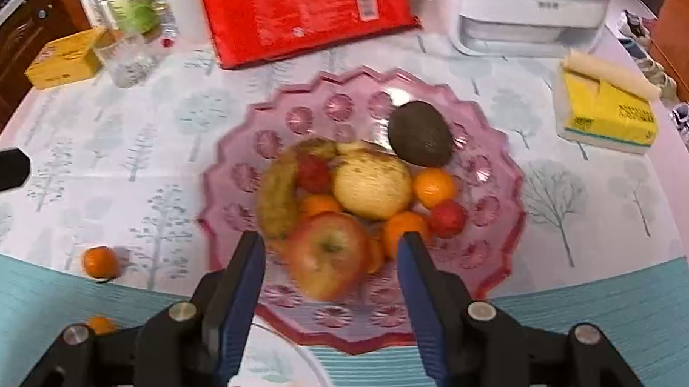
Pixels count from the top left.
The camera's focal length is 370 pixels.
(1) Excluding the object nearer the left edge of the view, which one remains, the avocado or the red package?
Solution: The avocado.
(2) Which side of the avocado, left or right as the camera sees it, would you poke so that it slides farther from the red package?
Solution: Left.
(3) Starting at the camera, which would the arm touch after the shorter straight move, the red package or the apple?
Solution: The apple.
